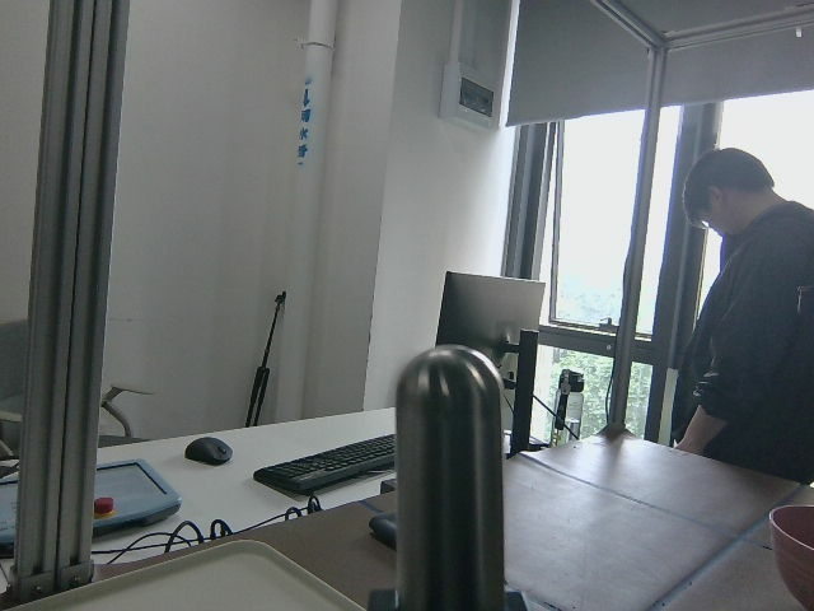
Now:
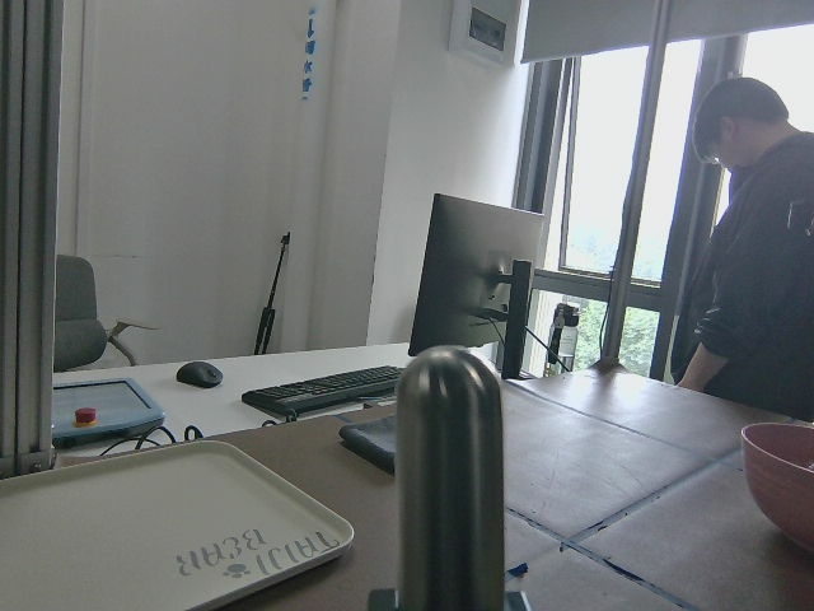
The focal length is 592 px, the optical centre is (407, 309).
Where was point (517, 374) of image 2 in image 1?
[527, 444]
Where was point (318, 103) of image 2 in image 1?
[314, 169]
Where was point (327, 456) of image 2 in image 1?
[360, 550]
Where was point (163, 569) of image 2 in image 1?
out of view
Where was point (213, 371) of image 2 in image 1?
[222, 447]
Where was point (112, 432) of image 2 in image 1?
[130, 522]
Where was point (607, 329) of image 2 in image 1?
[612, 393]
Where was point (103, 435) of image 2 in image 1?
[122, 526]
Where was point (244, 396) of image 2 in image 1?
[256, 474]
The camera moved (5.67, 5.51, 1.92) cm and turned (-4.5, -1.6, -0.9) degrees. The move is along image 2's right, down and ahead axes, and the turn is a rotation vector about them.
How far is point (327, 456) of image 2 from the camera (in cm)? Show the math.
In image 1: (360, 550)
Lens distortion: small
With the camera's turn undone = (360, 550) rotated by (4.5, 1.6, 0.9) degrees = (374, 496)
Disparity in x = 374 - 327 = 47 px
Pixels from centre = 374 - 407 = -33 px
Depth = (focal length × move right - pixels from centre × move ahead) / disparity = (592 × 5.67 - (-33) × 1.92) / 47 = (3356.64 - (-63.36)) / 47 = 3420 / 47 = 72.8 cm
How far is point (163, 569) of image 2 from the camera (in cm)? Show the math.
In image 1: out of view, so can't triangulate
Depth by eye ≈ 46.4 cm
